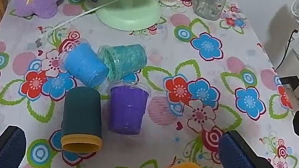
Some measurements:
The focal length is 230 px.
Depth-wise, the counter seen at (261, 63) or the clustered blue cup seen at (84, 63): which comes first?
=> The clustered blue cup
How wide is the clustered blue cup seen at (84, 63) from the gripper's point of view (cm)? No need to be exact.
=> 9 cm
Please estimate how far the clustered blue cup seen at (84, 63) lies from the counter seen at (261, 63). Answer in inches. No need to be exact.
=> 17 in
